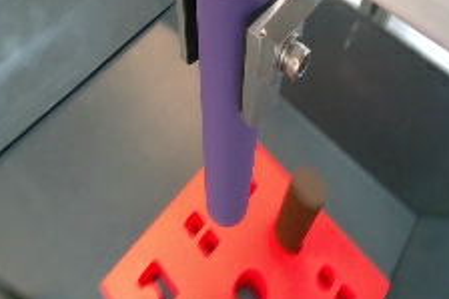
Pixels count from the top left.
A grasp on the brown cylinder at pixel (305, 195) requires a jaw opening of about 3.4 cm.
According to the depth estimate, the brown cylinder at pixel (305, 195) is 28.2 cm from the camera.
